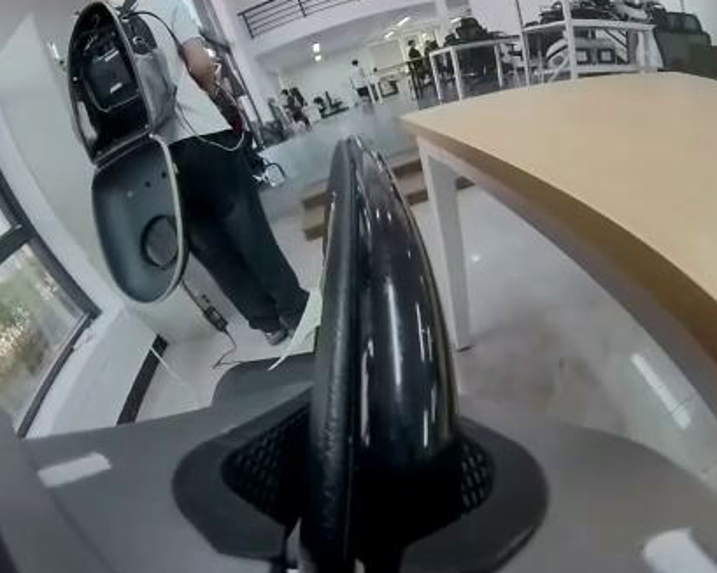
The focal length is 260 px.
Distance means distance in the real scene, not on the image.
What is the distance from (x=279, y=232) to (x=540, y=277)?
6.118ft

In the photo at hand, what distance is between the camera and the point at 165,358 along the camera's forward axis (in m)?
1.383

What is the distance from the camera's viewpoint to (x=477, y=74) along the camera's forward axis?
9.817ft

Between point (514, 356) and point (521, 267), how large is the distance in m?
0.429

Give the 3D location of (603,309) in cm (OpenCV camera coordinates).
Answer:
(86.3, 10.7, 74.1)

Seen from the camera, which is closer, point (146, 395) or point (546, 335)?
point (546, 335)

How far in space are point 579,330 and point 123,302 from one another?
2.129 m

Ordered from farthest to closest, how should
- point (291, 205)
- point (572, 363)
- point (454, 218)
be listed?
point (291, 205) > point (572, 363) > point (454, 218)

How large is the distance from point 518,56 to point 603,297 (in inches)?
212.46

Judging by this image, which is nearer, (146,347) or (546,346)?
(546,346)

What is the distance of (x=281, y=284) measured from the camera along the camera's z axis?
1048 millimetres

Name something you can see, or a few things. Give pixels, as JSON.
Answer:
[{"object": "backrest", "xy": [372, 321]}]

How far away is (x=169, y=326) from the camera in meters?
1.370

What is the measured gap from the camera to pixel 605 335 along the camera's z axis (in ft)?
2.246

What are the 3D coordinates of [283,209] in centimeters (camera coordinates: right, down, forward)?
(-68.8, -68.8, 228.2)

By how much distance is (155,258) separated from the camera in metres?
0.694

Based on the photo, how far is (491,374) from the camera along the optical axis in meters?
0.776

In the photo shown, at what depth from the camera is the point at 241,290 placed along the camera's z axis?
3.318 feet
